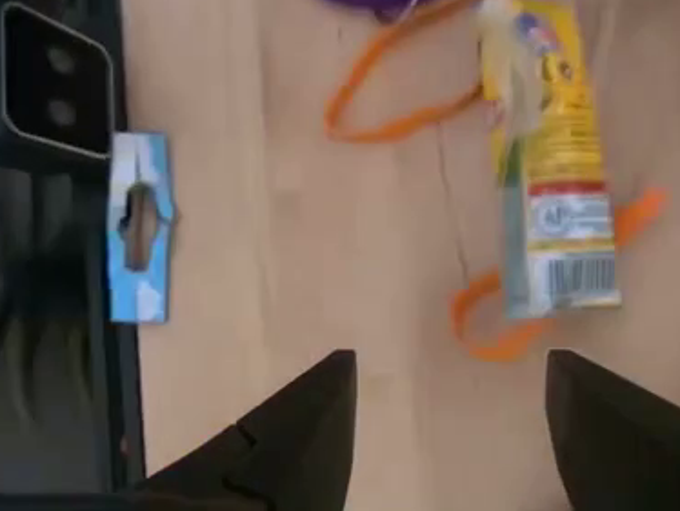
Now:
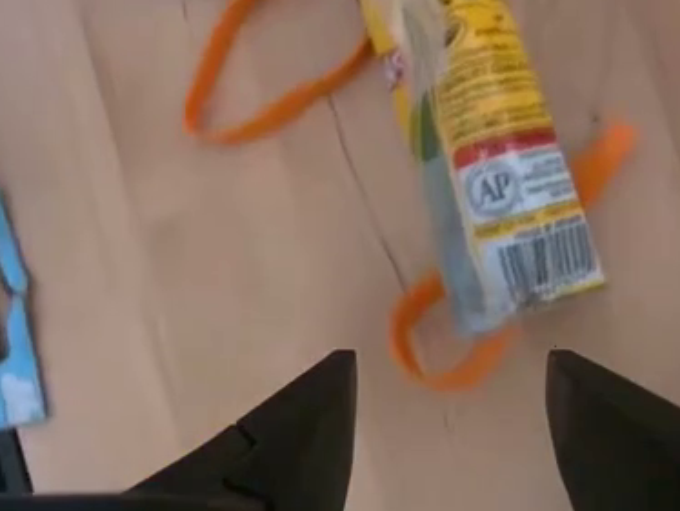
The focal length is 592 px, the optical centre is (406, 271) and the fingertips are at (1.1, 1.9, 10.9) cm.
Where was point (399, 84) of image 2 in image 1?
[496, 128]
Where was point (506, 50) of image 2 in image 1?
[583, 120]
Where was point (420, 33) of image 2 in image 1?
[522, 94]
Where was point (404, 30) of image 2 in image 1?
[510, 88]
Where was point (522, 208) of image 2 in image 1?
[572, 235]
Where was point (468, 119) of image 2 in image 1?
[545, 164]
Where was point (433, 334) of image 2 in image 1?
[483, 315]
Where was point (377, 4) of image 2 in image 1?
[493, 65]
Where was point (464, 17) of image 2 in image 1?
[558, 91]
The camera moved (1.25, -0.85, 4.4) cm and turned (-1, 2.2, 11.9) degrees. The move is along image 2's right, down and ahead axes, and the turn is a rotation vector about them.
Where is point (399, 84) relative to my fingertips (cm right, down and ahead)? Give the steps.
Same point in image 1: (496, 128)
Lens distortion: small
Without the rotation = (496, 128) rotated by (1, -2.2, -11.9) degrees = (441, 105)
Parallax in x = 441 − 399 = 42 px
Pixels from centre = 441 − 406 = 35 px
Depth = (focal length × move right − pixels from centre × move ahead) / parallax = (592 × 1.25 − 35 × 4.4) / 42 = (740 − 154) / 42 = 586 / 42 = 14.0 cm
Right of the camera = (x − centre x) × depth / focal length = (399 − 406) × 14.0 / 592 = -0.2 cm
Down from the camera = (y − centre y) × depth / focal length = (84 − 271) × 14.0 / 592 = -4.4 cm
Offset = (right, down, depth) − fingertips = (-0.2, -4.4, 14.0) − (1.1, 1.9, 10.9) = (-1.3, -6.3, 3.1) cm
Would the fingertips close on that exact spot? no
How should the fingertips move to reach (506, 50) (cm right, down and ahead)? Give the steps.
Same point in image 1: (583, 120)
Lens distortion: small
Without the rotation = (583, 120) rotated by (1, -2.2, -11.9) degrees = (524, 80)
Parallax in y = 80 − 50 = 30 px
Pixels from centre = 80 − 271 = -191 px
Depth = (focal length × move down − pixels from centre × move ahead) / parallax = (592 × (-0.85) − (-191) × 4.4) / 30 = (-503.2 − (-840.4)) / 30 = 337.2 / 30 = 11.2 cm
Right of the camera = (x − centre x) × depth / focal length = (506 − 406) × 11.2 / 592 = 1.9 cm
Down from the camera = (y − centre y) × depth / focal length = (50 − 271) × 11.2 / 592 = -4.2 cm
Offset = (right, down, depth) − fingertips = (1.9, -4.2, 11.2) − (1.1, 1.9, 10.9) = (0.8, -6.1, 0.3) cm
Would the fingertips close on that exact spot? no
